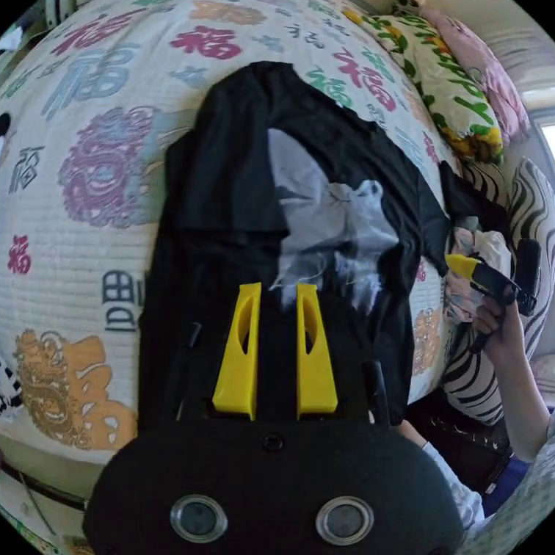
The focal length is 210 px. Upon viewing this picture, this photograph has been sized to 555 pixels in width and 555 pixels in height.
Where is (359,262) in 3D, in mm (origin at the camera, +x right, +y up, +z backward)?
(135, 25, -324)

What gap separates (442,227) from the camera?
1.568ft

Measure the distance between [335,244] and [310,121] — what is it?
8.45 inches

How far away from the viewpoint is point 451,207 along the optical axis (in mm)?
495

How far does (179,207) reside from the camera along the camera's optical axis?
19.7 cm

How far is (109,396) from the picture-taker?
0.590 ft

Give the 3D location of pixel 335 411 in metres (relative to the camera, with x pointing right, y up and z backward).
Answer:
(0.020, -0.045, -0.059)

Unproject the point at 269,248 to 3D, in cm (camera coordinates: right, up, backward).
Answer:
(-0.9, 3.6, -25.3)

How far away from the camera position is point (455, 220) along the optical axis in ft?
1.707

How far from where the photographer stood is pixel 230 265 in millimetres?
232

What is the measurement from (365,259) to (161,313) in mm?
311

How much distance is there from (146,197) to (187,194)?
2.29 inches

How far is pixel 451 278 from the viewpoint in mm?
494

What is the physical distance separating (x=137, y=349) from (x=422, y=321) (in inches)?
22.69

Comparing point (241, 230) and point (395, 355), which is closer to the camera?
point (241, 230)

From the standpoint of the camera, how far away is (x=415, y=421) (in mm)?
546

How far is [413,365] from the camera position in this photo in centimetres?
42.6

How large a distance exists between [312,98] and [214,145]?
22.7 centimetres

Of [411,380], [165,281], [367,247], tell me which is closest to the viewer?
[165,281]

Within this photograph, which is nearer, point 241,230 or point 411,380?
point 241,230

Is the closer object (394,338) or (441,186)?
(394,338)

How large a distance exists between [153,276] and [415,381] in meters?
0.627

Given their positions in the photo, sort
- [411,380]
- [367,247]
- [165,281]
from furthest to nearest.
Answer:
[411,380] → [367,247] → [165,281]
